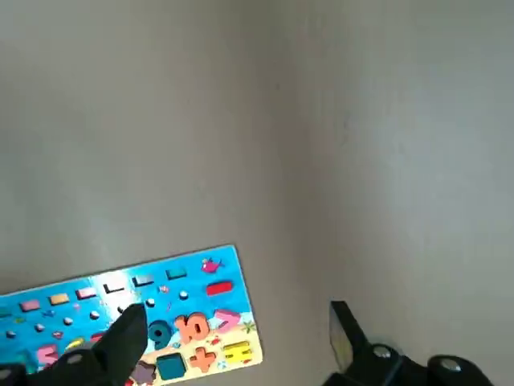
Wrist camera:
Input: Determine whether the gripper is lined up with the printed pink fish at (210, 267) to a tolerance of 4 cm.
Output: no
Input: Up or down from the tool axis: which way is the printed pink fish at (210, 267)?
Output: down
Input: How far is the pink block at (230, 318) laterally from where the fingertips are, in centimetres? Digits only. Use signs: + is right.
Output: -2.9
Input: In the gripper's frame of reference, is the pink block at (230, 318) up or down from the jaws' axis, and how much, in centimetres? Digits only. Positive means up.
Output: -13.8
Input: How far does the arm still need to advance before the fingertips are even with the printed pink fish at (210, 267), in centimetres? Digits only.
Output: 23.7
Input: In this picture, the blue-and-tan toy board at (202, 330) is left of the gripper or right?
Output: left
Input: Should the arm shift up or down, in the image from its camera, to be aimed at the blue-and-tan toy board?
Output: down
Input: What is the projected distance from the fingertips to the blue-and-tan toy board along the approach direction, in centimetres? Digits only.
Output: 24.0
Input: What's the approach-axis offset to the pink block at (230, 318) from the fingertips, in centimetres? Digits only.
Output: 24.2
